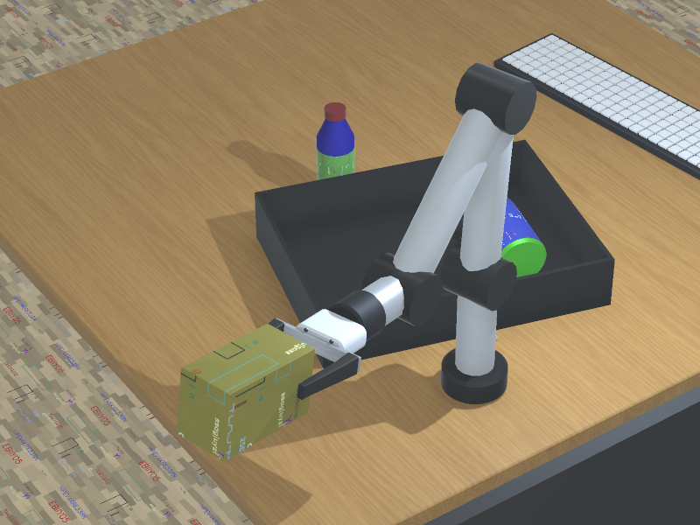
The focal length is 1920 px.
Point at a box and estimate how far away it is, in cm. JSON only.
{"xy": [243, 391], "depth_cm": 191.8}
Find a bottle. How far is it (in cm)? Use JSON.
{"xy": [335, 143], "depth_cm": 265.4}
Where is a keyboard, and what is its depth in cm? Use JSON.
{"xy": [611, 99], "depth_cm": 292.0}
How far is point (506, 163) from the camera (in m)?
2.208
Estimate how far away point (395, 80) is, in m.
3.000
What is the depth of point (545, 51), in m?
3.034
